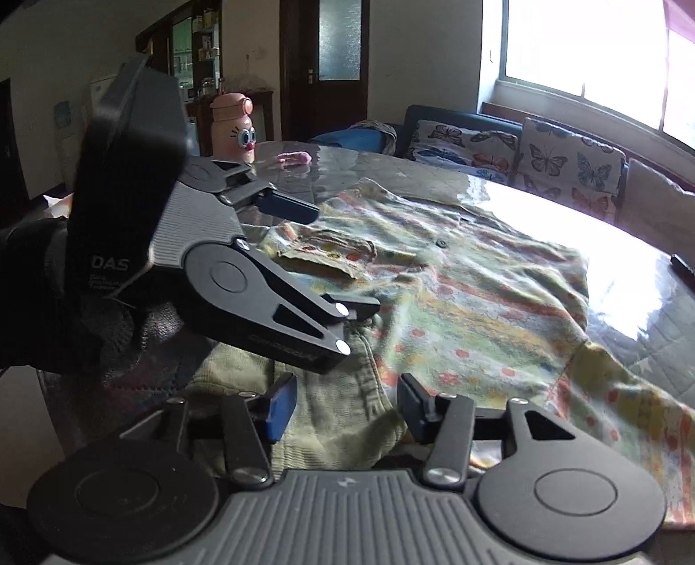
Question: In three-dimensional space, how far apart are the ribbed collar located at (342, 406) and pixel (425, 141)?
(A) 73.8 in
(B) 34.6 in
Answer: (A)

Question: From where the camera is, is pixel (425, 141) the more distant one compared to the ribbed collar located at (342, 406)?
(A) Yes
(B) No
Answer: (A)

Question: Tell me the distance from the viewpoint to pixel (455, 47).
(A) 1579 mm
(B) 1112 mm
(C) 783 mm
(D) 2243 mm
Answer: (A)

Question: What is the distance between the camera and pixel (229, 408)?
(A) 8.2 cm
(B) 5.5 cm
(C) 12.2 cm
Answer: (A)

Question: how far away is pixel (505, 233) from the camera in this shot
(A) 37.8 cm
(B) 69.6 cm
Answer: (A)

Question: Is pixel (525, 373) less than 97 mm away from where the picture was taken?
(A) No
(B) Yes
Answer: (A)

